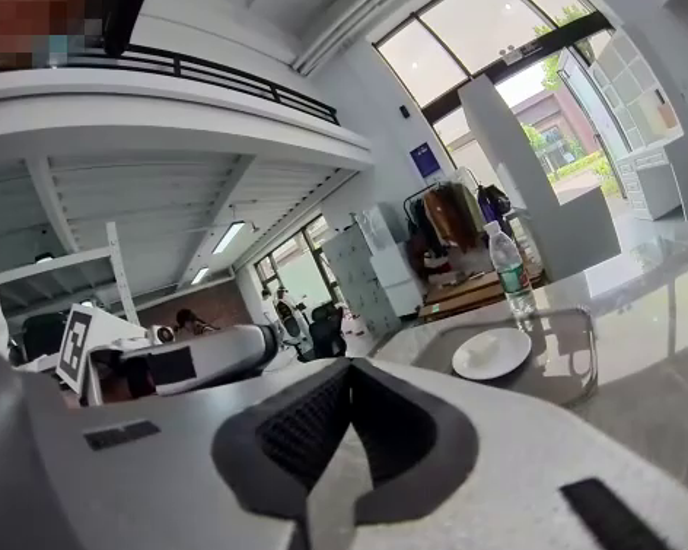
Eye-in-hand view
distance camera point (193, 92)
1.11 m

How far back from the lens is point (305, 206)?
4.19 m

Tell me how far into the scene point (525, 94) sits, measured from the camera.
2.00 m

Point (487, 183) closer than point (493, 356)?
no

